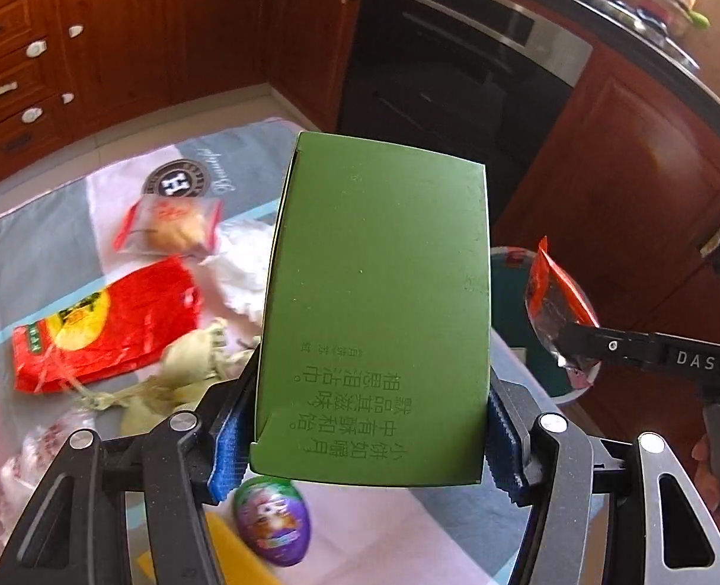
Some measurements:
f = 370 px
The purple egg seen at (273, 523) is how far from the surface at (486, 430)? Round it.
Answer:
approx. 18 centimetres
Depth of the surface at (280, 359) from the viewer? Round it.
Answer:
approx. 9 centimetres
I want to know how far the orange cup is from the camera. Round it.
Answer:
not visible
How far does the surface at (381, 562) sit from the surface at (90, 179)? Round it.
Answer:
approx. 50 centimetres
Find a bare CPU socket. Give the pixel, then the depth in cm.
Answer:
no bare CPU socket visible
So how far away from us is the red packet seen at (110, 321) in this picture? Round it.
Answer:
approx. 26 centimetres
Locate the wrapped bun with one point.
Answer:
(169, 226)
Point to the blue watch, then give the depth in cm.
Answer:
not found
